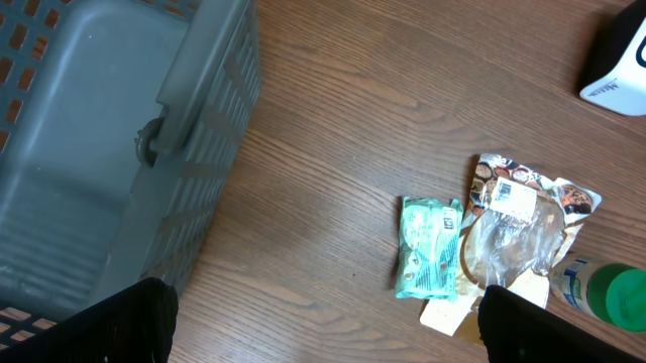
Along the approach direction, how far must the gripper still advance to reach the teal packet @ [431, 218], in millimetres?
About 261 millimetres.
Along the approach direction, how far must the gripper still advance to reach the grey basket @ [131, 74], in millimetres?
About 328 millimetres.
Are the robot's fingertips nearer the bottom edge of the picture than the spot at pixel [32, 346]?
No.
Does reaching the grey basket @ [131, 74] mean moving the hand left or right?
It's left for the grey basket @ [131, 74].
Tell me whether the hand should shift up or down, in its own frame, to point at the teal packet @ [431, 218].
It's down.
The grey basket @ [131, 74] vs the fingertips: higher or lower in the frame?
In the frame, the grey basket @ [131, 74] appears higher than the fingertips.
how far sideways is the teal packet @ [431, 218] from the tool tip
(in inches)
Something like 5.0 inches to the right.
